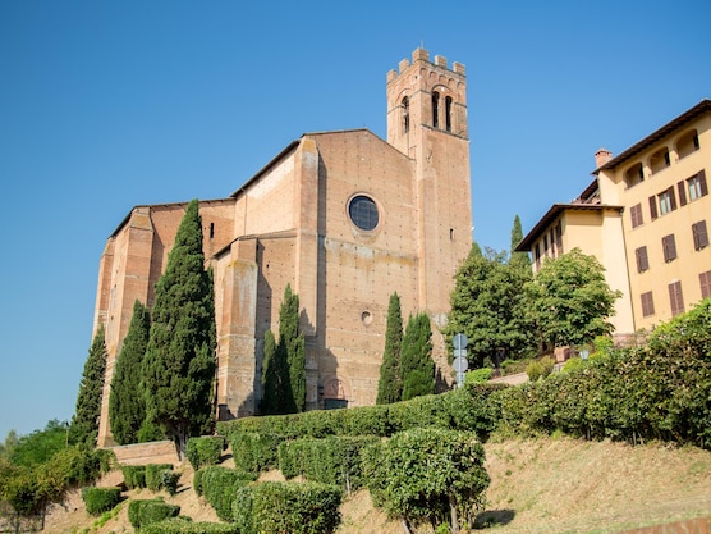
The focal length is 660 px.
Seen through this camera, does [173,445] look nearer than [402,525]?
No

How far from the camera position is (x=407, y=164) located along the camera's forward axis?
38302 mm

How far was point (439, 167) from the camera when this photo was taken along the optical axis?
1514 inches

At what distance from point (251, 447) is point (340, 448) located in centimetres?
596

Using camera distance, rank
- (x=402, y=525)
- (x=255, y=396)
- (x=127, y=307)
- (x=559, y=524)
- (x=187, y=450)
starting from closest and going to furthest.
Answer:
(x=559, y=524) → (x=402, y=525) → (x=187, y=450) → (x=255, y=396) → (x=127, y=307)

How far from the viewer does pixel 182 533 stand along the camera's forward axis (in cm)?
1036

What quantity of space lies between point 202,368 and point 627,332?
15.9 metres

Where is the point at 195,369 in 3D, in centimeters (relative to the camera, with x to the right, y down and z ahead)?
(-588, 375, 2399)

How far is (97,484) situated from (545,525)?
21906 mm

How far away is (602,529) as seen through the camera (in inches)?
259

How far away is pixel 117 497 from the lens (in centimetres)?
2293

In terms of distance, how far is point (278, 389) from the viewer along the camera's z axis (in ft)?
93.7

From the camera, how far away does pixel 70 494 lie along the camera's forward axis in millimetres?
25253

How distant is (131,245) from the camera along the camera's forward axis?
35936mm

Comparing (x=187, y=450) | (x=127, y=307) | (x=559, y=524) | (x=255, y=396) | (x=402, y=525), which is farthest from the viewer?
(x=127, y=307)

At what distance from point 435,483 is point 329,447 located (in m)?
5.70

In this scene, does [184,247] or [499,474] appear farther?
[184,247]

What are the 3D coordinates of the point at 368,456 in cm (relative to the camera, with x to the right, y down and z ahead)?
(25, 348, 1208)

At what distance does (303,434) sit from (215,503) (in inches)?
177

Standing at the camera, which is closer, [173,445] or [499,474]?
[499,474]

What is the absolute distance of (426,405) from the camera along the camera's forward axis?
48.6 ft

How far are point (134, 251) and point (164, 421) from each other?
47.8 ft

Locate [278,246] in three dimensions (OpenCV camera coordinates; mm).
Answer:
(-3855, -1020, 32662)
